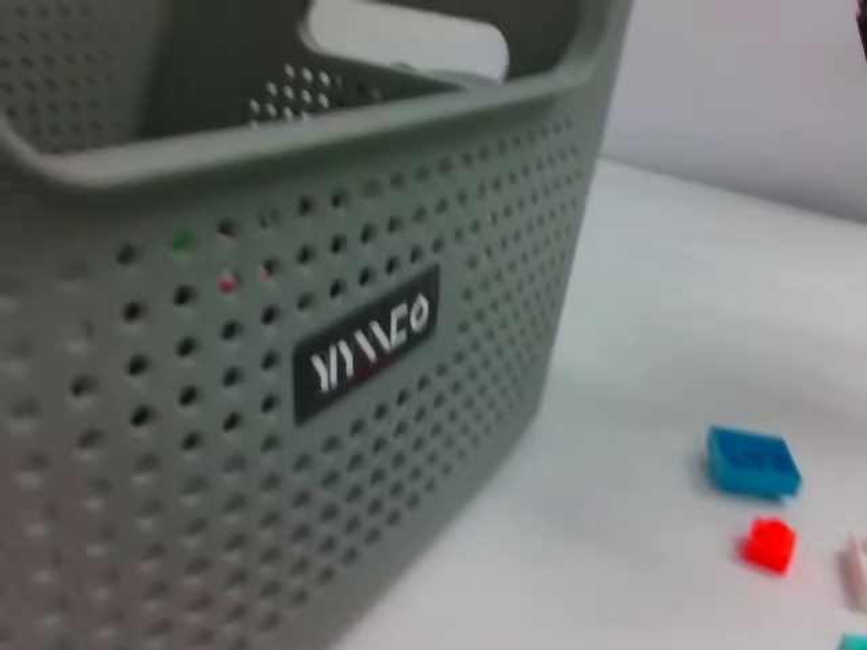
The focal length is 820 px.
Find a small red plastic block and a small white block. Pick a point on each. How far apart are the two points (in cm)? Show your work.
Small red plastic block: pixel (768, 547), depth ≈ 30.1 cm
Small white block: pixel (856, 551), depth ≈ 30.6 cm
Difference in the image plane ≈ 3.5 cm
Depth difference = 30.6 − 30.1 = 0.5 cm
Distance = √(difference in the image plane² + depth difference²) = √(3.5² + 0.5²) = 3.5 cm
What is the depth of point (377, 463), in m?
0.224
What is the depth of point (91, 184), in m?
0.115
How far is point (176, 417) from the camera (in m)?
0.155
